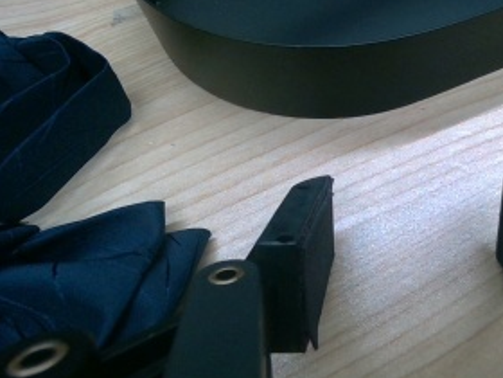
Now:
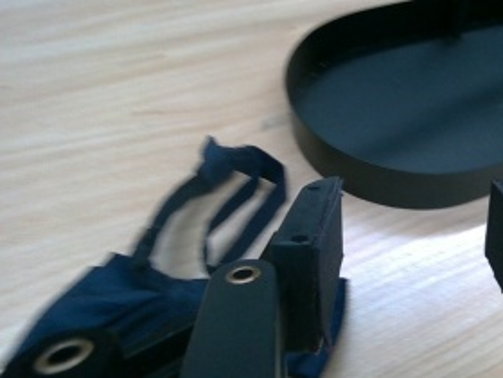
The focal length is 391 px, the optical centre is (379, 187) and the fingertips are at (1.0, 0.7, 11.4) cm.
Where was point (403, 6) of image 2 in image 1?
out of view
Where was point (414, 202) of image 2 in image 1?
[333, 108]
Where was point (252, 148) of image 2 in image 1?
[58, 37]
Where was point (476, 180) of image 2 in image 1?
[433, 59]
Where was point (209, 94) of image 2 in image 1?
out of view
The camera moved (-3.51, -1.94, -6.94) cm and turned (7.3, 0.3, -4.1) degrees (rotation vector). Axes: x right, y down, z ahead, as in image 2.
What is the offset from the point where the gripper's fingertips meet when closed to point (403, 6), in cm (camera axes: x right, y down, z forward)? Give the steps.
Same point in image 1: out of view, so can't triangulate
Estimated depth: about 27.6 cm
Right of the camera = (x - centre x) * depth / focal length = (403 - 379) * 27.6 / 391 = 1.7 cm
Down from the camera = (y - centre y) * depth / focal length = (6 - 187) * 27.6 / 391 = -12.8 cm
From the fingertips = (right, down, depth) - fingertips = (1.7, -12.8, 27.6) - (1.0, 0.7, 11.4) = (0.7, -13.5, 16.2) cm
Between the fingers? no
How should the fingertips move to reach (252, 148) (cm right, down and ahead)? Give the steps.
Same point in image 1: (58, 37)
Lens distortion: small
Corrected for the turn = (58, 37) rotated by (-7.3, -0.3, 4.1) degrees = (78, 70)
Shift in x = 78 - 252 = -174 px
Pixels from centre = 78 - 379 = -301 px
Depth = (focal length * move right - pixels from centre * move ahead) / shift = (391 * (-3.51) - (-301) * (-6.94)) / (-174) = (-1372.41 - 2088.94) / (-174) = -3461.35 / (-174) = 19.9 cm
Right of the camera = (x - centre x) * depth / focal length = (252 - 379) * 19.9 / 391 = -6.5 cm
Down from the camera = (y - centre y) * depth / focal length = (148 - 187) * 19.9 / 391 = -2.0 cm
From the fingertips = (right, down, depth) - fingertips = (-6.5, -2.0, 19.9) - (1.0, 0.7, 11.4) = (-7.5, -2.7, 8.5) cm
Between the fingers? no
